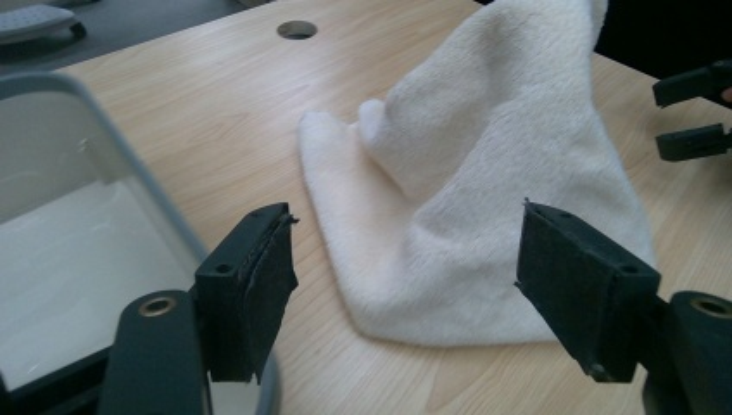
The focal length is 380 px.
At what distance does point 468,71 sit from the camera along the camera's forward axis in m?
0.230

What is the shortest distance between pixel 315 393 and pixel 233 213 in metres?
0.139

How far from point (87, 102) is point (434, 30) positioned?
39.2 centimetres

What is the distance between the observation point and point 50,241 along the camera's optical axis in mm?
251

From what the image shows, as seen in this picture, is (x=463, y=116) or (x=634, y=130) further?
(x=634, y=130)

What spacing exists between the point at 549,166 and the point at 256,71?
0.310 metres

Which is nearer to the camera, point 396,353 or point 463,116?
point 396,353

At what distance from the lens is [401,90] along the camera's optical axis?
0.246 meters

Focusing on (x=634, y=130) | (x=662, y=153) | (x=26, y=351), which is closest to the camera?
(x=26, y=351)

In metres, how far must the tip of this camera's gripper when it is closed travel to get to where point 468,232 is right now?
0.118

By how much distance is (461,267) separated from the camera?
213 mm

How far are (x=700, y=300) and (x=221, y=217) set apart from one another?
0.869 ft

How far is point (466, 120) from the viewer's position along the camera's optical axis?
0.239m

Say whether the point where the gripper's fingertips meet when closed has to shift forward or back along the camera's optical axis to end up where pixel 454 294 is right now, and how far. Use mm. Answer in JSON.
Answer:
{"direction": "forward", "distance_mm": 105}

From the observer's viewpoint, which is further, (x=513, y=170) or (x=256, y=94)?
(x=256, y=94)

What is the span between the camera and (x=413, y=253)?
22.6cm

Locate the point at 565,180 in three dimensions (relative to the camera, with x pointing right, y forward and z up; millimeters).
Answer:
(116, 214, 15)

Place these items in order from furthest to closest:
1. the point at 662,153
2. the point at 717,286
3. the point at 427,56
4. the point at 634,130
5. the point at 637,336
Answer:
1. the point at 427,56
2. the point at 634,130
3. the point at 662,153
4. the point at 717,286
5. the point at 637,336

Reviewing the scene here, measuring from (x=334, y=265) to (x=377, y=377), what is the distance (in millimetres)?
74

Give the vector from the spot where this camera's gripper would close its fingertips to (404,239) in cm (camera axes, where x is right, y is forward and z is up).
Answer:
(1.5, 12.8, -1.4)

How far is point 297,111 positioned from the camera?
0.355 metres

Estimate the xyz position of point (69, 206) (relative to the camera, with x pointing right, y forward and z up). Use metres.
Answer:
(-0.214, 0.269, 0.000)

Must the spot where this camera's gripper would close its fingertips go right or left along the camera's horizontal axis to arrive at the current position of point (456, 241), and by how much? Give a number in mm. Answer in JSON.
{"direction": "right", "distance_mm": 43}

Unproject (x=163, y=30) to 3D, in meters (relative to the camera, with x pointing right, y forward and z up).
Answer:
(-0.876, 1.614, 0.768)

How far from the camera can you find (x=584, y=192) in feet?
0.715

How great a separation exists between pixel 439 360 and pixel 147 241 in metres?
0.206

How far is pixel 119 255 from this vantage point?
0.812 feet
